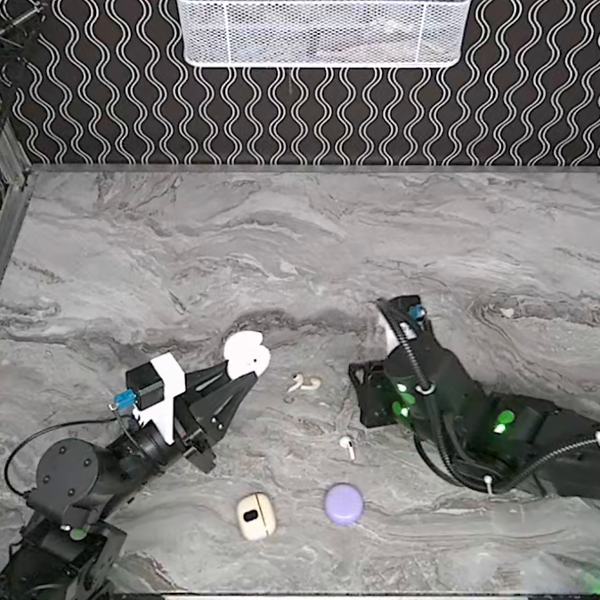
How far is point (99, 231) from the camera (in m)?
1.14
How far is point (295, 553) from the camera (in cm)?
81.9
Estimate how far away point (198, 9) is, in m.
0.87
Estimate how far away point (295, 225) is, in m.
1.15
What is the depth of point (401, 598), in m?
0.79
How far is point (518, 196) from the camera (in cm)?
119.9
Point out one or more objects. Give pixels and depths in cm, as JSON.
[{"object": "beige charging case", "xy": [258, 506], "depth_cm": 83.1}, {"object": "white wire mesh basket", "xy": [303, 10], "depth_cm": 103.9}, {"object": "purple round charging case", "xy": [344, 503], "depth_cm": 84.0}]
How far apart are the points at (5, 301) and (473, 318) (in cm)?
73.9
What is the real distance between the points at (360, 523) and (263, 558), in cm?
12.9
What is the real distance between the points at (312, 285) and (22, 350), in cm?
45.2
